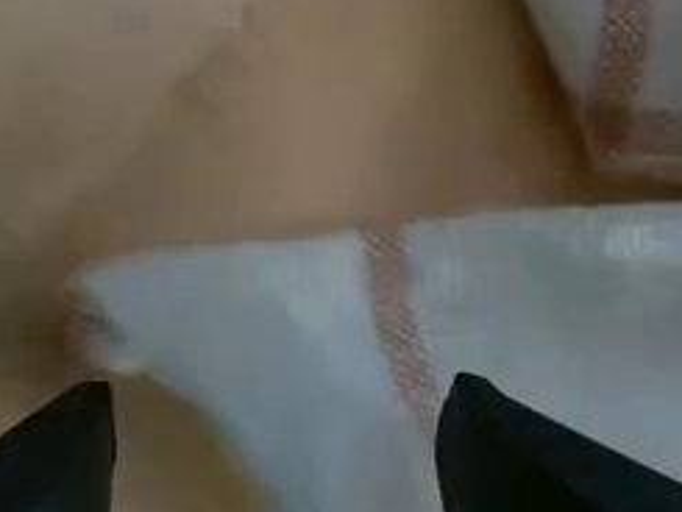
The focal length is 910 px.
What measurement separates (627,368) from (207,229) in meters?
0.07

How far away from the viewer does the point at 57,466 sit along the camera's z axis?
0.07 meters

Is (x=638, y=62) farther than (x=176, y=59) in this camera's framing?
Yes

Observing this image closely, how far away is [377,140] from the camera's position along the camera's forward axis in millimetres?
125

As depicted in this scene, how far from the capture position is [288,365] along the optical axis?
11.7cm

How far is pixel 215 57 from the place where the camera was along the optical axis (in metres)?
0.11

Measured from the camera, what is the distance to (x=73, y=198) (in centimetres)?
10.4

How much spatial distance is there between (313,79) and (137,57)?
0.02 m

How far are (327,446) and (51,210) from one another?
0.05 meters

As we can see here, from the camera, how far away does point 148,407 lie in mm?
113

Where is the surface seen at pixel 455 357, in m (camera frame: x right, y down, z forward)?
(0.015, 0.014, 0.130)

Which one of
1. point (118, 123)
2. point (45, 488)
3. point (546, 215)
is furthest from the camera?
point (546, 215)

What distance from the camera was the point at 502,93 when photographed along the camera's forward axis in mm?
135

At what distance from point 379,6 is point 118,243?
0.05m

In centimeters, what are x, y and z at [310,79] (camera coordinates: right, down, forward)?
(-0.4, -2.3, 11.8)

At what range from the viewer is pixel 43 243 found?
102 millimetres

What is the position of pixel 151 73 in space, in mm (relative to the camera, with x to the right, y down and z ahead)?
(-23, -22, 106)

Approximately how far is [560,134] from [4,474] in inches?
3.93

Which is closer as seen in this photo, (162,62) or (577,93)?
(162,62)

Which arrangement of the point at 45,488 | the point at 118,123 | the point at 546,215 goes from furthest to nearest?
the point at 546,215 → the point at 118,123 → the point at 45,488

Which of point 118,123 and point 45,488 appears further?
point 118,123

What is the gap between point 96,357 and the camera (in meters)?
0.10

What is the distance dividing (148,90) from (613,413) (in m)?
0.09
